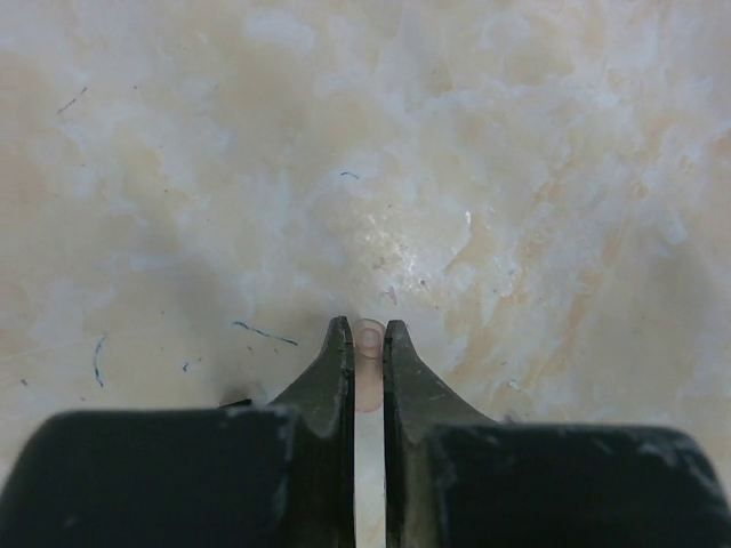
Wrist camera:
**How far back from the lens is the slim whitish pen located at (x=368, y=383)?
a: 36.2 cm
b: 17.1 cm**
b

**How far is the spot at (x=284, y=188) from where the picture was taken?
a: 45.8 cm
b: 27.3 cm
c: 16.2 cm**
c

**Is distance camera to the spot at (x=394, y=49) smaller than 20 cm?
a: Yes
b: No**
a

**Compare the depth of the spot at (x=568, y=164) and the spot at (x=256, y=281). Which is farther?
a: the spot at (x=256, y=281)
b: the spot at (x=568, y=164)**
b

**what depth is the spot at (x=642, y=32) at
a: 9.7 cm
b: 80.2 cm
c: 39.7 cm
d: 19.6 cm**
d

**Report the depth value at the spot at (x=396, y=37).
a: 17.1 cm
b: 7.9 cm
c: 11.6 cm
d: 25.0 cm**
a

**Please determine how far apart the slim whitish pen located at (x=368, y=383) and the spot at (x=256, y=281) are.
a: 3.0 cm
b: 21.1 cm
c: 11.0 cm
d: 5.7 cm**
d

